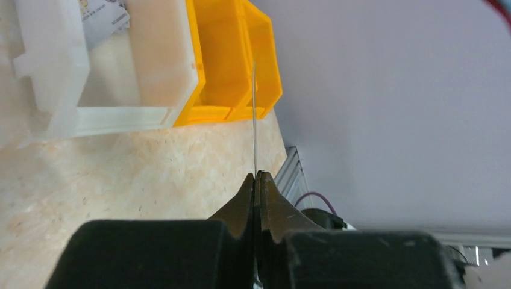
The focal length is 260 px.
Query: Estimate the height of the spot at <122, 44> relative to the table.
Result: Approx. 0.000 m
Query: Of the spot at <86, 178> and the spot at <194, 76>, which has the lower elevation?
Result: The spot at <86, 178>
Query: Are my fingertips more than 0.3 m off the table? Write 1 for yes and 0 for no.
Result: 0
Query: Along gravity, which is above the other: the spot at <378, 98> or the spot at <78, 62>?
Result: The spot at <378, 98>
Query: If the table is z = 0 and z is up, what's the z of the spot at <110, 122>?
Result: Approx. 0.038 m
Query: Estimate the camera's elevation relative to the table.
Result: Approx. 0.248 m
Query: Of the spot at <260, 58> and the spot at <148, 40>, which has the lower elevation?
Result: The spot at <148, 40>
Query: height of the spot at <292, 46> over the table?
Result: Approx. 0.061 m
